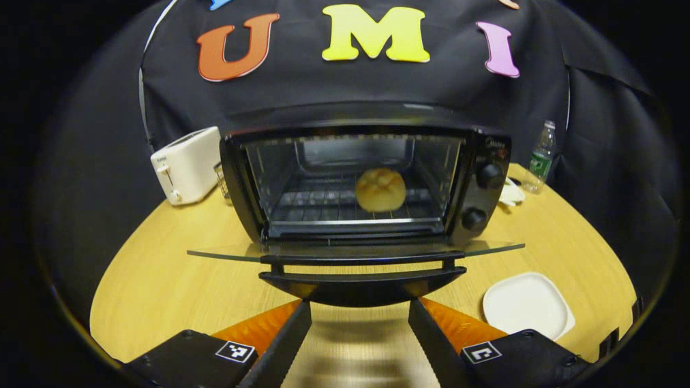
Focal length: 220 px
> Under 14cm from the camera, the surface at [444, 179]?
No.
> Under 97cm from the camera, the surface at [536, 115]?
Yes.
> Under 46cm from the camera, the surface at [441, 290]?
Yes.
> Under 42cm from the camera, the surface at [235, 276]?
Yes.
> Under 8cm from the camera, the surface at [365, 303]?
No.
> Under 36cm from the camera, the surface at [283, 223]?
Yes.
